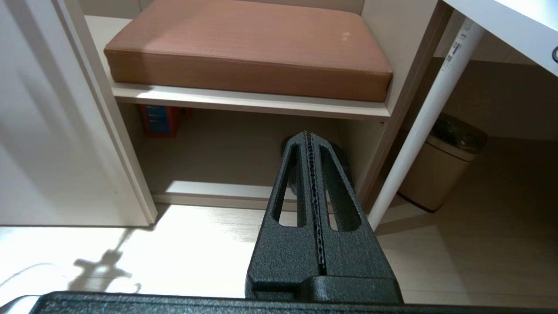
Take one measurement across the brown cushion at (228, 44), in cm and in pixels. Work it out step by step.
True size ≈ 65.6 cm
Edges: (115, 36), (384, 56)
Apparent size = sqrt((384 - 115)^2 + (56 - 36)^2) = 270 px
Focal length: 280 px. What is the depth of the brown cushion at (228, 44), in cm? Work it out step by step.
Depth = focal length * true size / apparent size = 280 * 65.6 / 270 = 68.0 cm
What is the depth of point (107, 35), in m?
0.870
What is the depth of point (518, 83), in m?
1.192
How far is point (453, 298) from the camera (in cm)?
79.4
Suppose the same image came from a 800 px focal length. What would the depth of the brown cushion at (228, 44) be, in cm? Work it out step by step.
Depth = focal length * true size / apparent size = 800 * 65.6 / 270 = 194.4 cm
